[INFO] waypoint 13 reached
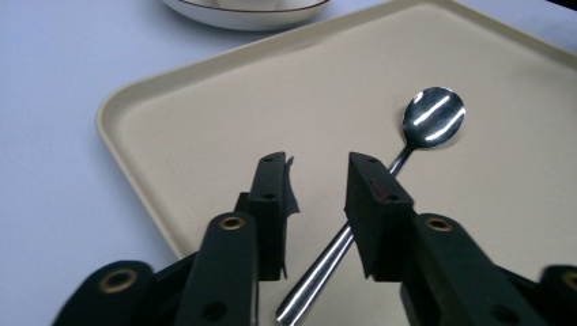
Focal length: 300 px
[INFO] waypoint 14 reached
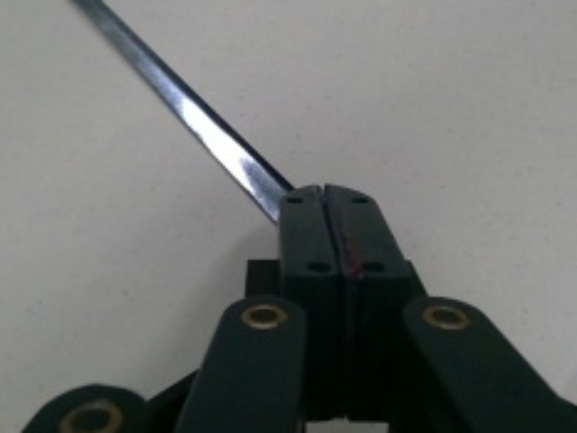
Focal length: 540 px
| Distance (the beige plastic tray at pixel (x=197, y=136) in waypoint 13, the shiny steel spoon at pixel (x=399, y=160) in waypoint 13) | 126 mm |
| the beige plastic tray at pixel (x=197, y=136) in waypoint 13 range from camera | 179 mm |
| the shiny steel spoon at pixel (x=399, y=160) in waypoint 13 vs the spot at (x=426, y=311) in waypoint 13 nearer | the spot at (x=426, y=311) in waypoint 13 |
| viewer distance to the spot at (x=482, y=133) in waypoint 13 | 213 mm |
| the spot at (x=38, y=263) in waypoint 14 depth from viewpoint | 114 mm |
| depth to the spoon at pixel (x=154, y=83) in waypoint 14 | 131 mm |
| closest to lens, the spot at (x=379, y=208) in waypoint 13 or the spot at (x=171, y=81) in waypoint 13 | the spot at (x=379, y=208) in waypoint 13 |
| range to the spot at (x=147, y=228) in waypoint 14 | 117 mm |
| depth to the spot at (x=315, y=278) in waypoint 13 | 134 mm |
